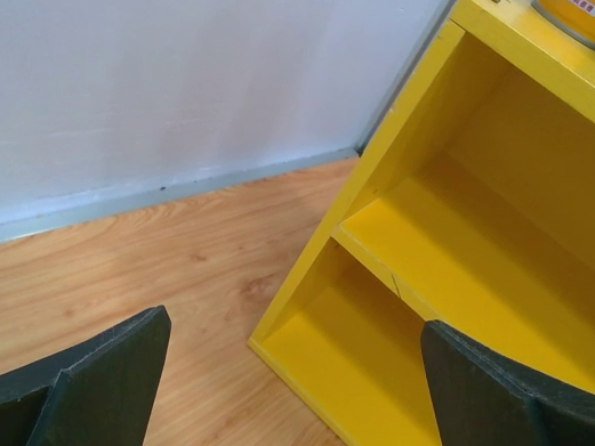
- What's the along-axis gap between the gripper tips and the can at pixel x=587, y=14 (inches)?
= 8.6
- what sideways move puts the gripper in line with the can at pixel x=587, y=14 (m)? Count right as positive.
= +0.177
